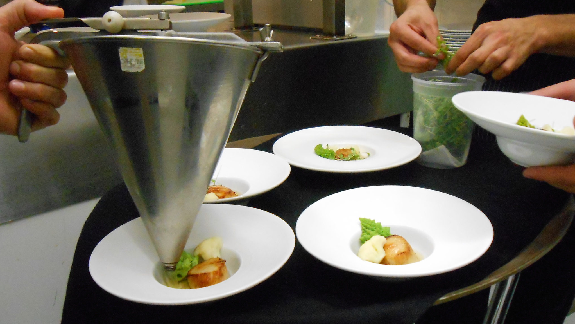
[request] What does the white shallow bowl located at (238,251) measure lengthwise (centimeters)? Answer in a sentence.
[reply] The longest side of the white shallow bowl located at (238,251) is approximately 27.4 cm.
[request] Quick one: depth of the white shallow bowl located at (238,251) (centimeters)? Answer in a sentence.
[reply] From where the picture was taken, the white shallow bowl located at (238,251) is about 74.8 cm away.
